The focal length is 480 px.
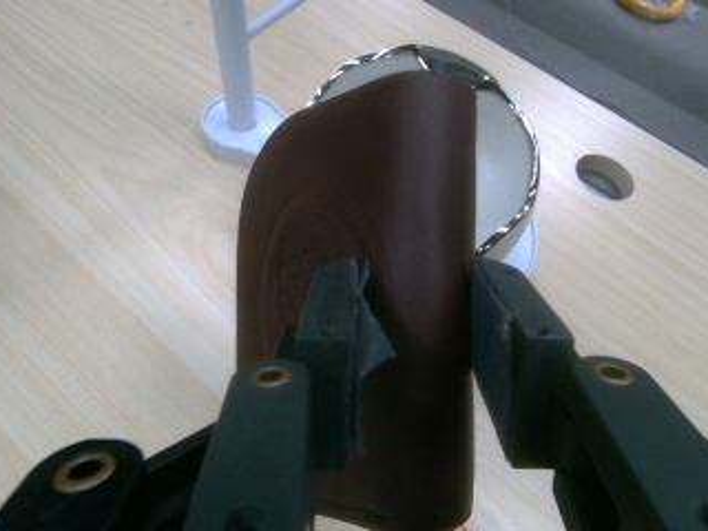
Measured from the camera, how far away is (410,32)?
45.4cm

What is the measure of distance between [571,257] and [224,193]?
247mm

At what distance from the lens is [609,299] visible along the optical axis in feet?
1.053

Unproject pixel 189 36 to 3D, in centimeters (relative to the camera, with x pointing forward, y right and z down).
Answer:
(41.8, -14.2, -19.8)

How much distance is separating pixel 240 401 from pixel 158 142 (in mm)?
331

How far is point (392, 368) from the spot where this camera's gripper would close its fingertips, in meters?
0.023

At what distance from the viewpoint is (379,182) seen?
0.101m

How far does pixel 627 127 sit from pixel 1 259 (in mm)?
491

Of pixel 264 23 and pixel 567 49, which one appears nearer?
pixel 264 23

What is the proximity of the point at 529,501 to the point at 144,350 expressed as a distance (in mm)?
220

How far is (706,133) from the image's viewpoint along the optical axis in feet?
5.038

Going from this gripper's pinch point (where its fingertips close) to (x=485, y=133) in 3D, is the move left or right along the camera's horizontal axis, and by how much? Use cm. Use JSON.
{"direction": "right", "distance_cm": 6.0}

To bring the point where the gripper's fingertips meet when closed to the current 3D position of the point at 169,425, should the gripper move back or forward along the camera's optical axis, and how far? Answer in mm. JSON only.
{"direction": "forward", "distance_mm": 138}

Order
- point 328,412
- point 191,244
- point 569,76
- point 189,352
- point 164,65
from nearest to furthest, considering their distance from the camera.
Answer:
point 328,412 → point 189,352 → point 191,244 → point 164,65 → point 569,76

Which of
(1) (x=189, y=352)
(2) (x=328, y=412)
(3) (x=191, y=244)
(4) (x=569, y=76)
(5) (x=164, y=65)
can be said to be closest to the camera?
(2) (x=328, y=412)

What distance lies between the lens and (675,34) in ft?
6.046

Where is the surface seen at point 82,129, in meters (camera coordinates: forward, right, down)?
(0.351, -0.194, -0.098)

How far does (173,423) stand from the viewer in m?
0.250

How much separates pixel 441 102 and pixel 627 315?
0.283 meters

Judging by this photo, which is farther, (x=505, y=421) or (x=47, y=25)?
(x=47, y=25)

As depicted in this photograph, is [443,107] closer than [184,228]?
Yes

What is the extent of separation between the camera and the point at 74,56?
15.32 inches

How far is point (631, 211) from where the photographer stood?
14.52 inches

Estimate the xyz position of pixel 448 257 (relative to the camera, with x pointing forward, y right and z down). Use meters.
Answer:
(0.096, 0.019, -0.002)

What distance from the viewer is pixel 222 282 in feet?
0.970

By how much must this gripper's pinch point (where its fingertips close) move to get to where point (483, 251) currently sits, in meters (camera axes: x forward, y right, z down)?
(0.114, 0.049, -0.013)
